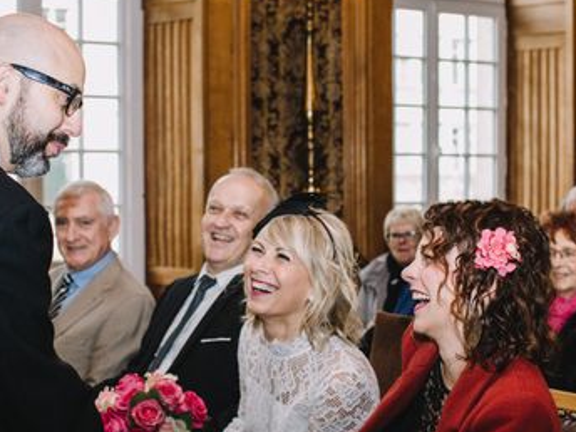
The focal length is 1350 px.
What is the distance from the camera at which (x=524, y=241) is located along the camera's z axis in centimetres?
268

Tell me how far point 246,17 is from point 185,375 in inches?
168

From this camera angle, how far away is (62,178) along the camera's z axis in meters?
7.90

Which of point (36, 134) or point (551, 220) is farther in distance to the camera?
point (551, 220)

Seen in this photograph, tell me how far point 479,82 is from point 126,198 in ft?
10.5

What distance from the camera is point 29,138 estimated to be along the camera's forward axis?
2.62m

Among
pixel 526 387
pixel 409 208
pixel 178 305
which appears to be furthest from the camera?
pixel 409 208

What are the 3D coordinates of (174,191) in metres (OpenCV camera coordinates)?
(-0.68, -0.15, 8.05)

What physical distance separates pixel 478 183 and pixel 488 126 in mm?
445

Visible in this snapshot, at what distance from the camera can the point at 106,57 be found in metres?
8.15

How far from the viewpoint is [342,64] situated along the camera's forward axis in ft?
28.4

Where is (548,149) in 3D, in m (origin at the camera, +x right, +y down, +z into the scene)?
(1.94, -0.49, 10.07)

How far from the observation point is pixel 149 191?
8.17 metres

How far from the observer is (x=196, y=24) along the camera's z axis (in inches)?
313

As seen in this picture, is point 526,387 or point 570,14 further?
point 570,14

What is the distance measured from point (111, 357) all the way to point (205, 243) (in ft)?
1.91

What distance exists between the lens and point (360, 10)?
8.65 m

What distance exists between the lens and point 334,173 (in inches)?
340

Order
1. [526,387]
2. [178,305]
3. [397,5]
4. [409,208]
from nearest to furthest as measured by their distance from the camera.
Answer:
[526,387]
[178,305]
[409,208]
[397,5]

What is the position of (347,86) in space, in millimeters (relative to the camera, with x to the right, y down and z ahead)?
(381, -832, 8665)

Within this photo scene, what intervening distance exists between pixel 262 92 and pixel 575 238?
3646 millimetres

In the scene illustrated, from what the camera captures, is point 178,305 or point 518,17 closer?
point 178,305

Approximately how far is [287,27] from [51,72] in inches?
231
